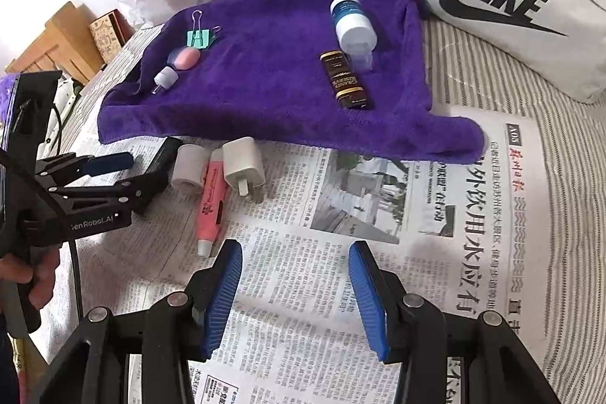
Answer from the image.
**Need depth of the white charger block located at <243, 168> from the camera. [millimeters] Leave out the unit.**
191

**Teleop here, how wide is the white charger block located at <243, 168> so I can set the jaws in millimeters? Leave out the unit.**
28

**What is the length of the white charger block located at <243, 168> at its widest or tallest, whichever is longer in millimeters? Leave out the unit.**
42

